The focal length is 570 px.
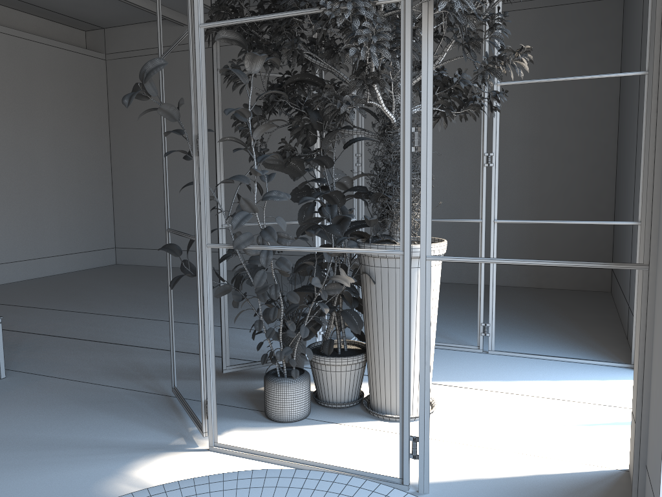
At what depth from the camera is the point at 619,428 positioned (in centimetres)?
340

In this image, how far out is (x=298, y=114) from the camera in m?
3.87

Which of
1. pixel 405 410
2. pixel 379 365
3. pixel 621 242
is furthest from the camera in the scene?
pixel 621 242

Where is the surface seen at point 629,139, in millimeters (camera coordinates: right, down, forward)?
(3010, -1097, 5772)

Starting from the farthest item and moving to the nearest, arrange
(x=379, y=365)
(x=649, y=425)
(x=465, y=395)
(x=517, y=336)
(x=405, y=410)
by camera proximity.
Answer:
1. (x=517, y=336)
2. (x=465, y=395)
3. (x=379, y=365)
4. (x=405, y=410)
5. (x=649, y=425)

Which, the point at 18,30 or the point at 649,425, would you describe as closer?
the point at 649,425

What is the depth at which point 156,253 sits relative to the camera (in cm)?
1051

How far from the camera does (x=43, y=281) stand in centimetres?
892

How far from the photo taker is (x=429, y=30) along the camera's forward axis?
2472 millimetres

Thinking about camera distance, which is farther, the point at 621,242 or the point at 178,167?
the point at 178,167

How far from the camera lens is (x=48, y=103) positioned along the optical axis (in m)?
9.38

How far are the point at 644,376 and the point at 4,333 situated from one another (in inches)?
225

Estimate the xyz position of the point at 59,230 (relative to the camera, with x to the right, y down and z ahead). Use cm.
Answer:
(-458, -30, 968)

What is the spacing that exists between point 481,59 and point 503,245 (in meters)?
2.61

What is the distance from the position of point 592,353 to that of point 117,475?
12.7ft

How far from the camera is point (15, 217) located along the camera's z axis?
8904 millimetres

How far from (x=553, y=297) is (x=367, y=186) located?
3.14 m

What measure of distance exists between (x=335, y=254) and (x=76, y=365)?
2703mm

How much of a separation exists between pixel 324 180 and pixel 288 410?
1519 millimetres

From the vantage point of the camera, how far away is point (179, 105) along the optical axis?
330cm

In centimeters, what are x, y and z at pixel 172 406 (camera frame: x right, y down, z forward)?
(-105, 105, 379)

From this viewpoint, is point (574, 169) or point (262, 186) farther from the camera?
point (262, 186)

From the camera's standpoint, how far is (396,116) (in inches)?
137
